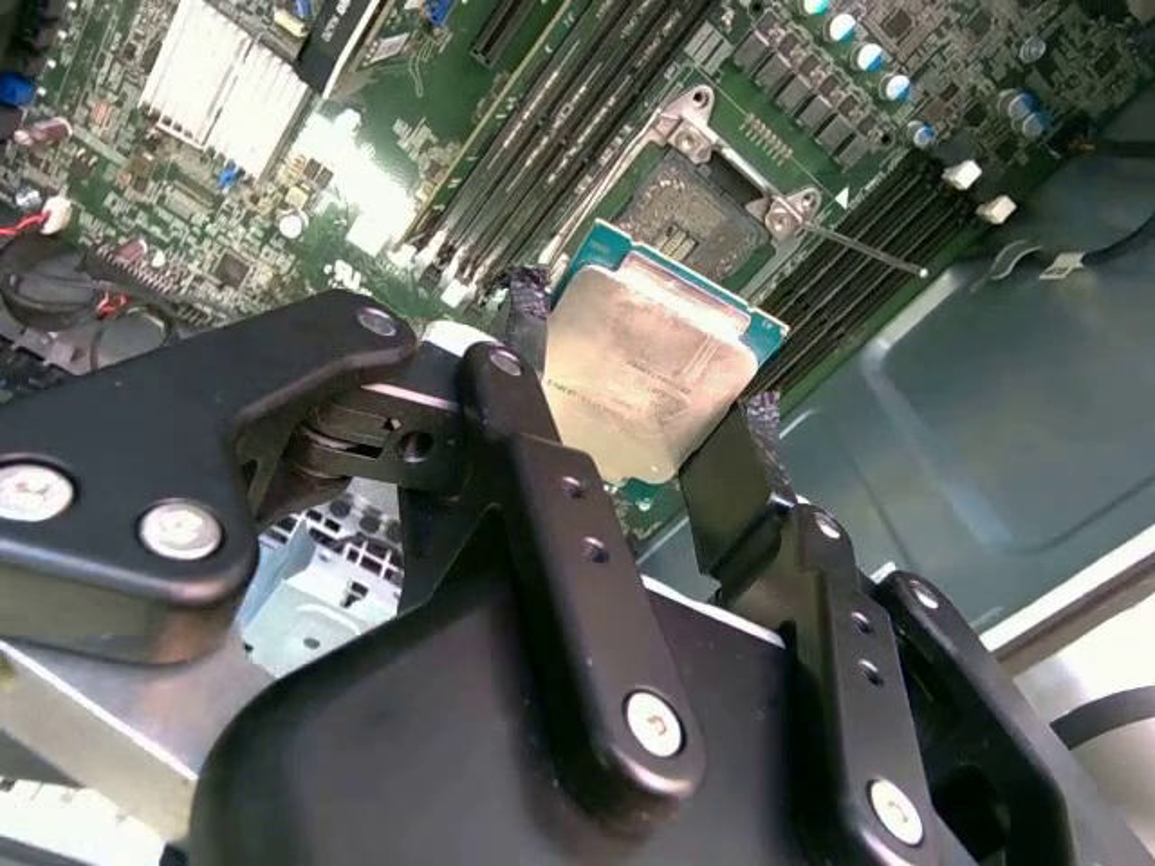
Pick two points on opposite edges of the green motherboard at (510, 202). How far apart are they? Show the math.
Actual size ~ 34.4 cm
Opposite edges: (74, 202), (1013, 202)
Apparent size = 1013 - 74 = 939 px
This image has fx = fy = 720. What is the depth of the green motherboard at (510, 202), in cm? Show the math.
Depth = focal length * actual size / apparent size = 720 * 34.4 / 939 = 26.4 cm
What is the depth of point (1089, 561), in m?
0.167
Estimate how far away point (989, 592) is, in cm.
18.9
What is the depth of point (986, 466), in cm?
21.9
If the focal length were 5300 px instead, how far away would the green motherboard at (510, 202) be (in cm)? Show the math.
Depth = focal length * actual size / apparent size = 5300 * 34.4 / 939 = 194.2 cm
